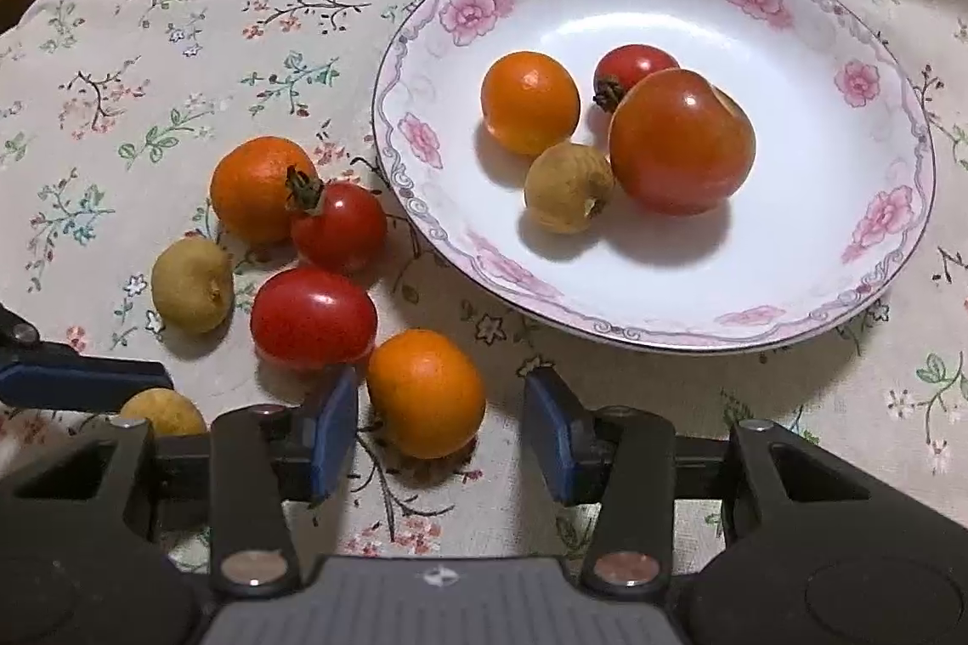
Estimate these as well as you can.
Question: Does the small orange at [426, 393] come in narrower than 5 centimetres? Write 1 for yes and 0 for no.
Answer: 1

Question: To get to the small orange at [426, 393], what vertical direction in the photo does the white flowered plate at [859, 239] need to move in?
Answer: down

Question: Keeping the white flowered plate at [859, 239] where it is, which way must the small orange at [426, 393] be moved to reach it, right or left?
Answer: right

